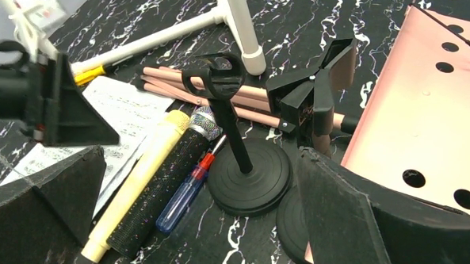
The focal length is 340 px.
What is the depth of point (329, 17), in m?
0.628
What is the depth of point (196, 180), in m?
0.462
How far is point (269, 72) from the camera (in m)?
0.578
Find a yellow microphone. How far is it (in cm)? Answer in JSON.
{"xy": [171, 128], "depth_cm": 50.4}
